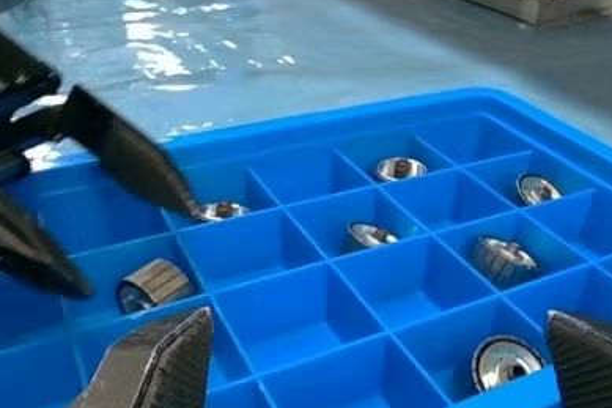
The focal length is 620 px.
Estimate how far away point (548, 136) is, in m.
0.37
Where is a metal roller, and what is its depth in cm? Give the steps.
Pixel: (159, 284)
Edge pixels: (118, 296), (185, 274)
Apparent size = √((185 - 118)² + (296 - 274)²) = 71 px
True size ≈ 3.0 cm
Distance = focal length · true size / apparent size = 620 · 3.0 / 71 = 26.2 cm
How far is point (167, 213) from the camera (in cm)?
29.5
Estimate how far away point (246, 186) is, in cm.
33.7
